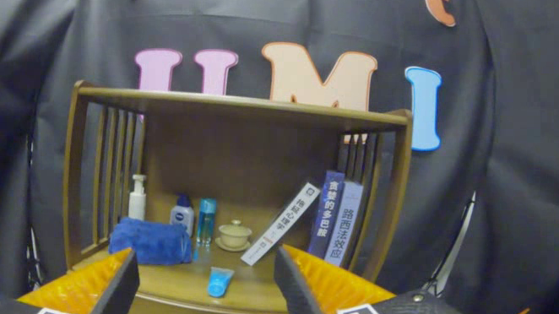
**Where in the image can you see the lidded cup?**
(235, 234)

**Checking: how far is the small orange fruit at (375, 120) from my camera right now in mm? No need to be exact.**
no small orange fruit in view

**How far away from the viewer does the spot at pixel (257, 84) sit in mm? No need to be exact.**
about 758 millimeters

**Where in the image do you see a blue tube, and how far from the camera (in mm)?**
(219, 282), 447 millimeters

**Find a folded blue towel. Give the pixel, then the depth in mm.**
(150, 241), 497 millimeters

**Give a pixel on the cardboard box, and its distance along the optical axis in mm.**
can't see any cardboard box

